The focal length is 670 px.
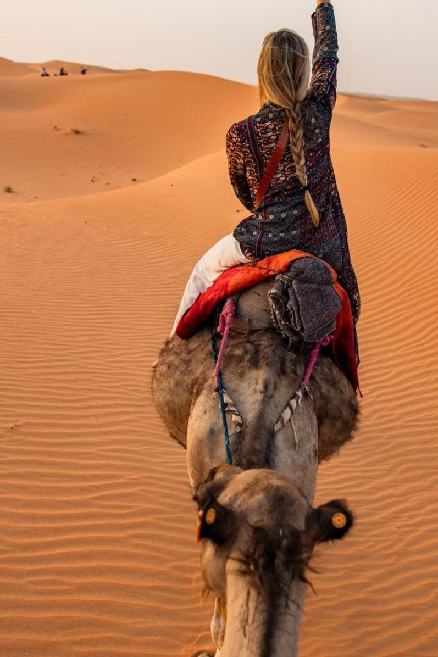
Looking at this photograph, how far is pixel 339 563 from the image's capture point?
5398mm

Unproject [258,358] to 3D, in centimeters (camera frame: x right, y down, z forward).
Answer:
(17, 12, 282)

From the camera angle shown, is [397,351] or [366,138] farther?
[366,138]

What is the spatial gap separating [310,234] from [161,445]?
13.3 ft

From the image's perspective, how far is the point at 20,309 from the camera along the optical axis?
31.0 feet

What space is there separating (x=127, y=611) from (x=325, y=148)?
326 centimetres

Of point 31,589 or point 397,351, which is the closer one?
point 31,589

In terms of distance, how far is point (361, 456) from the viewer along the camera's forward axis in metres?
6.99

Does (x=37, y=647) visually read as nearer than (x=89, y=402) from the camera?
Yes

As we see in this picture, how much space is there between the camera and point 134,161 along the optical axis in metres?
29.8

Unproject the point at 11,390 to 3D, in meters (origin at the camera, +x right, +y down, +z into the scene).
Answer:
(-2.16, 0.65, 7.20)

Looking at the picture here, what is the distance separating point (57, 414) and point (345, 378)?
425cm

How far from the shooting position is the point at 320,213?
10.2 feet

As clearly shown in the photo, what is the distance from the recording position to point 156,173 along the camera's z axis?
2791cm

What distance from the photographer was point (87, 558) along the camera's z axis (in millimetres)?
4960

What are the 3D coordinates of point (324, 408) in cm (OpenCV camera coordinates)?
(49, 36, 305)

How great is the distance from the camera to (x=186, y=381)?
10.5 feet

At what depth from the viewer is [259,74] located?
2884 millimetres

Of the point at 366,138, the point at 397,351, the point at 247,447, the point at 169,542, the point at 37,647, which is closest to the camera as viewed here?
the point at 247,447

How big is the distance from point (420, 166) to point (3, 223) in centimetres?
970

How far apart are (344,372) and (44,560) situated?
2767mm

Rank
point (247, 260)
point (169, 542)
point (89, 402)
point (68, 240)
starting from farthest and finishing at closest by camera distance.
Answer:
point (68, 240) → point (89, 402) → point (169, 542) → point (247, 260)

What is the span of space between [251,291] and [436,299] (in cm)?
842
